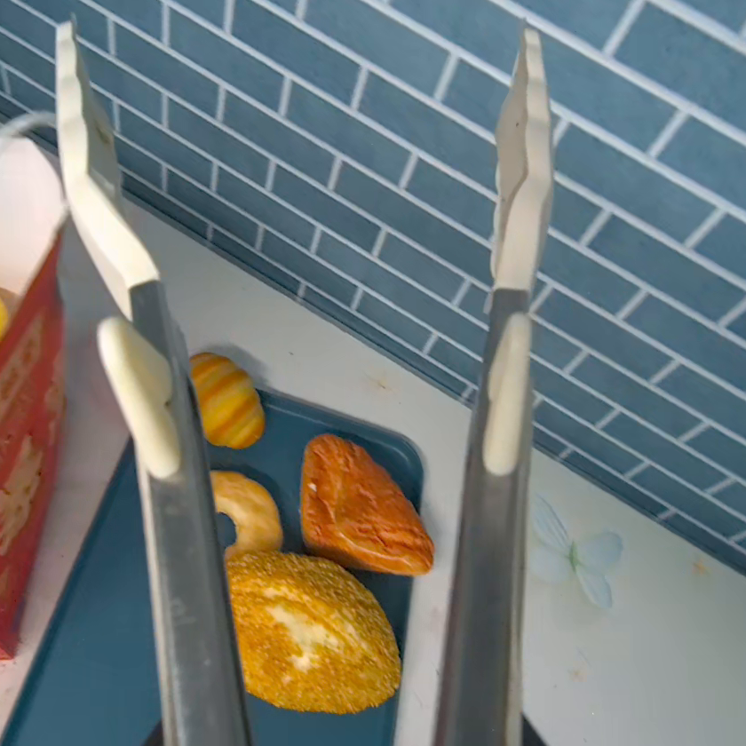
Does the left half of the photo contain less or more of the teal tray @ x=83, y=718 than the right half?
More.
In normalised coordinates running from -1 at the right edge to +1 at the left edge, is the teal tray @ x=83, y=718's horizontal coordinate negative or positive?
Positive.
